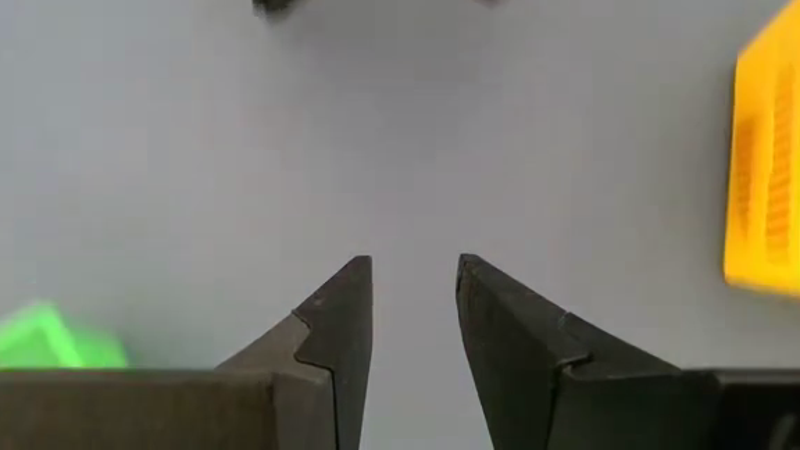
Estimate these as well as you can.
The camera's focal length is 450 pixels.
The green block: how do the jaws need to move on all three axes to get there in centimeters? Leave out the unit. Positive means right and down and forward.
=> -14.7, 5.7, 5.2
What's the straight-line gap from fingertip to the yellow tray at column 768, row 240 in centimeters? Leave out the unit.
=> 18.1
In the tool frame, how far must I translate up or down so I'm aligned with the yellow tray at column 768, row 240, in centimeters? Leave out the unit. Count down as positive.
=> 2.5
